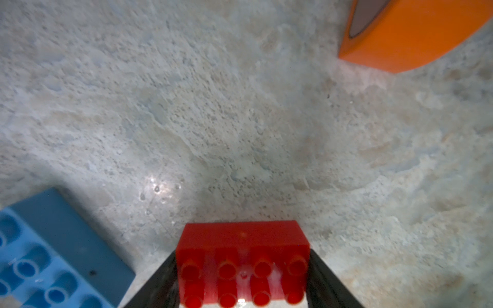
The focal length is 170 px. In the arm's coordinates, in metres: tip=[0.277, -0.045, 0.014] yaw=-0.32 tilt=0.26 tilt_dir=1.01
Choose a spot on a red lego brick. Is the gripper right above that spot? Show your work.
Red lego brick: at (243, 256)
Where the gripper would land: (243, 255)
Offset right in the image ≈ -0.001 m
Offset up in the image ≈ 0.010 m
Image right, in the arm's axes = (cos(yaw), sin(yaw)) = (cos(-0.32), sin(-0.32)) = (0.949, -0.315)
Image up, in the arm's axes = (-sin(yaw), cos(yaw)) = (0.315, 0.949)
Move = offset right × image right + offset up × image up = -0.001 × (0.949, -0.315) + 0.010 × (0.315, 0.949) = (0.002, 0.010) m
Target = tip + move = (0.277, -0.045) + (0.002, 0.010) = (0.279, -0.035) m
Length of the move = √(0.002² + 0.010²) = 0.010 m
Lined up (within 0.02 m)? 0.010 < 0.02, so yes
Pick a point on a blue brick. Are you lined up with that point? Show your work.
Blue brick: at (53, 253)
Where the gripper would land: (243, 255)
Offset right in the image ≈ -0.088 m
Offset up in the image ≈ 0.013 m
Image right, in the arm's axes = (cos(yaw), sin(yaw)) = (cos(-0.32), sin(-0.32)) = (0.949, -0.315)
Image up, in the arm's axes = (-sin(yaw), cos(yaw)) = (0.315, 0.949)
Move = offset right × image right + offset up × image up = -0.088 × (0.949, -0.315) + 0.013 × (0.315, 0.949) = (-0.079, 0.040) m
Target = tip + move = (0.277, -0.045) + (-0.079, 0.040) = (0.198, -0.005) m
Length of the move = √((-0.079)² + 0.040²) = 0.089 m
Lined up (within 0.02 m)? 0.089 ≥ 0.02, so no
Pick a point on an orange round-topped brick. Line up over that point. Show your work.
Orange round-topped brick: at (416, 32)
Where the gripper would land: (243, 255)
Offset right in the image ≈ 0.061 m
Offset up in the image ≈ 0.097 m
Image right, in the arm's axes = (cos(yaw), sin(yaw)) = (cos(-0.32), sin(-0.32)) = (0.949, -0.315)
Image up, in the arm's axes = (-sin(yaw), cos(yaw)) = (0.315, 0.949)
Move = offset right × image right + offset up × image up = 0.061 × (0.949, -0.315) + 0.097 × (0.315, 0.949) = (0.088, 0.073) m
Target = tip + move = (0.277, -0.045) + (0.088, 0.073) = (0.365, 0.028) m
Length of the move = √(0.088² + 0.073²) = 0.114 m
Lined up already (within 0.02 m)? 0.114 ≥ 0.02, so no
